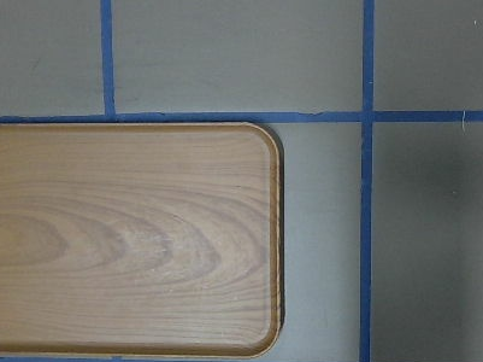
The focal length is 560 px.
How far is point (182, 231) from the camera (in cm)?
53.2
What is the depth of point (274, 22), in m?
0.513
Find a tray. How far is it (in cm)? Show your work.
Position in the image: (119, 238)
Edges: (119, 124), (119, 354)
Size in the image = 354 − 124 = 230 px
Actual size ≈ 22.3 cm
Depth = focal length × actual size ÷ size in the image = 560 × 22.3 ÷ 230 = 54.3 cm
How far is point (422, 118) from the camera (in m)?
0.513
